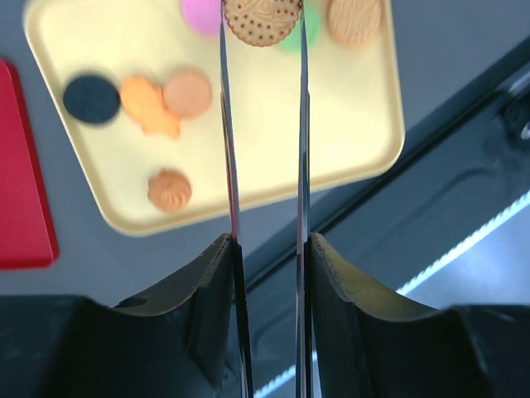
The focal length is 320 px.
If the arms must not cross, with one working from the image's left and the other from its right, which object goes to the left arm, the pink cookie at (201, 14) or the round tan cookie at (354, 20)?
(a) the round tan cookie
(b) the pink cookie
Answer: (b)
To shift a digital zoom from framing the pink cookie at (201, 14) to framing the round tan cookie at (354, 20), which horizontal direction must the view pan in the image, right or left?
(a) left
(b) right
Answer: (b)
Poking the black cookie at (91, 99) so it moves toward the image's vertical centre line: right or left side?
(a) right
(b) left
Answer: (b)
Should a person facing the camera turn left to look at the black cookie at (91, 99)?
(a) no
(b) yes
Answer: (a)
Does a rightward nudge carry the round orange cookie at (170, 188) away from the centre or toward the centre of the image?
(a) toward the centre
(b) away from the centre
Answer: (a)
